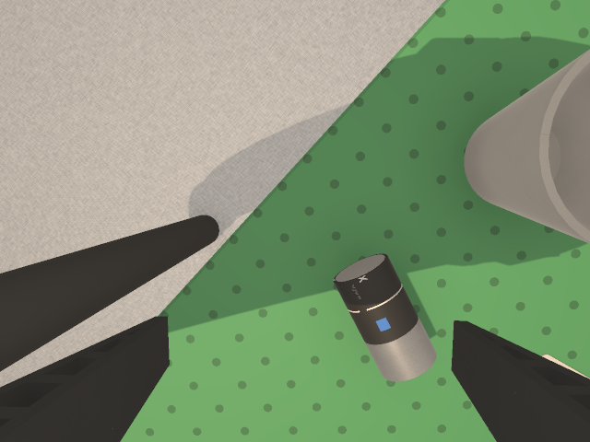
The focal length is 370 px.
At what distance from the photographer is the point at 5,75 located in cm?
107.5

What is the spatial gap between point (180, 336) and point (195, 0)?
3.531 feet

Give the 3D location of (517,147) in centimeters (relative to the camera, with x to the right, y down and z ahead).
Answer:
(8.4, -2.8, 14.1)

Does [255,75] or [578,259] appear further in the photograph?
[255,75]

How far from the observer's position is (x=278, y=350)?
228mm

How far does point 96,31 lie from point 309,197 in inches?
44.87

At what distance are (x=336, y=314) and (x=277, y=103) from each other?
0.918 metres

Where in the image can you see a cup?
(522, 153)

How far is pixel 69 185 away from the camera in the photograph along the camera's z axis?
110.0 cm

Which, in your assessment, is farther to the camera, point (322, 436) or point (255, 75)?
point (255, 75)

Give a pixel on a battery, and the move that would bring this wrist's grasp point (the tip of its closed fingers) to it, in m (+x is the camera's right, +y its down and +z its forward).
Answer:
(385,318), offset (0.042, 0.008, 0.063)

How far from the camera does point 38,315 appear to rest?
14.45 inches

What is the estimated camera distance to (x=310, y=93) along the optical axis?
1.045 m

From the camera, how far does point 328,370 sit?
0.228 m

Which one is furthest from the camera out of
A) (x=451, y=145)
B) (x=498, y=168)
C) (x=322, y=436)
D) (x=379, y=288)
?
(x=322, y=436)

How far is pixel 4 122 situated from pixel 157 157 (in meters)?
0.466

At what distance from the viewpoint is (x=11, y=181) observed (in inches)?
43.56

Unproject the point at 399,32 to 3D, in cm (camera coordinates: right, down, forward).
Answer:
(28.8, -51.9, 101.9)

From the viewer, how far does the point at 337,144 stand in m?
0.214
